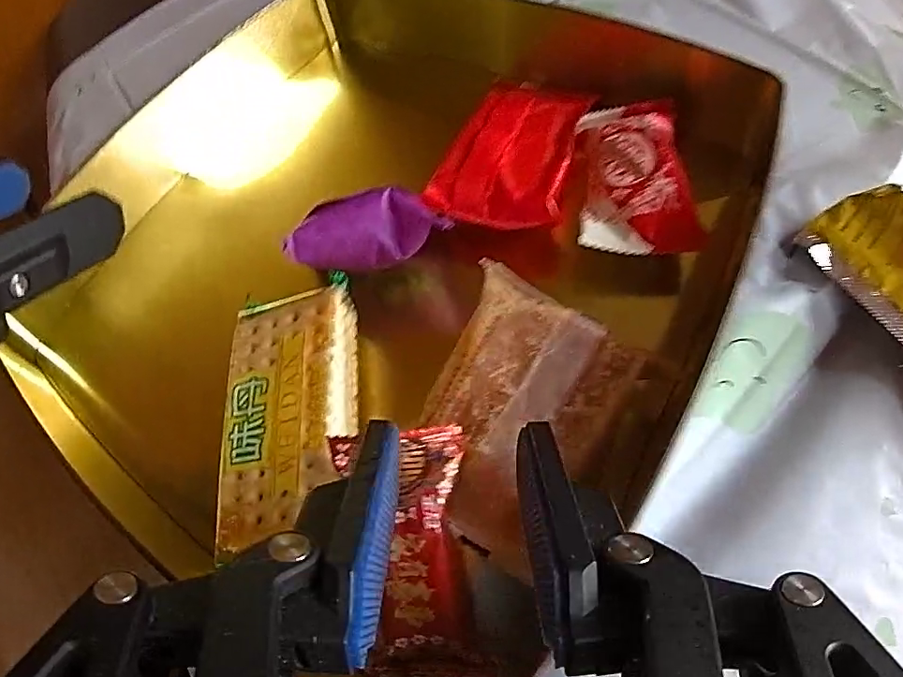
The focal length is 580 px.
If a bug swapped left and right in a detector, which object would it wrongly call the right one, the purple packet located at (367,230) or the red candy located at (503,171)?
The purple packet.
In the camera image, which one lacks the other on its left side: the red candy located at (503,171) or the purple packet located at (367,230)?
The purple packet.
